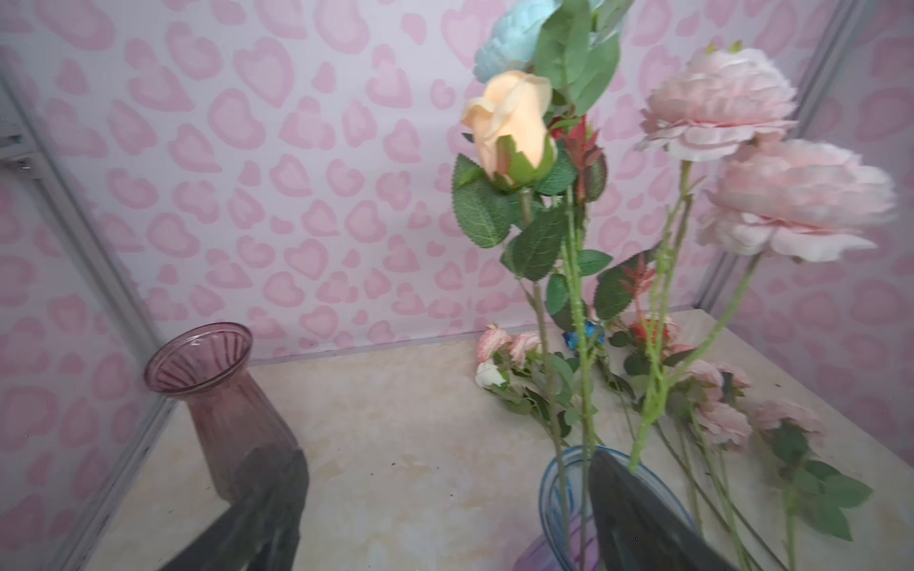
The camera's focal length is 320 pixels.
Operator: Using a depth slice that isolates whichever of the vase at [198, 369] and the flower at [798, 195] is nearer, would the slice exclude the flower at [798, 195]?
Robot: no
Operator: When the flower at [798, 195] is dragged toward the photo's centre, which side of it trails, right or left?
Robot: right
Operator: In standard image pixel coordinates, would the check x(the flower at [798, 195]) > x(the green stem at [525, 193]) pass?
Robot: yes
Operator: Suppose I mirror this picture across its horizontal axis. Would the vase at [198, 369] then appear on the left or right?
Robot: left
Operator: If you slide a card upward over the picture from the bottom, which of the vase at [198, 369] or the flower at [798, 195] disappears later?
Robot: the flower
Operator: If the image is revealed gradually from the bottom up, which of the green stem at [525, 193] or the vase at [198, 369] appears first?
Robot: the vase
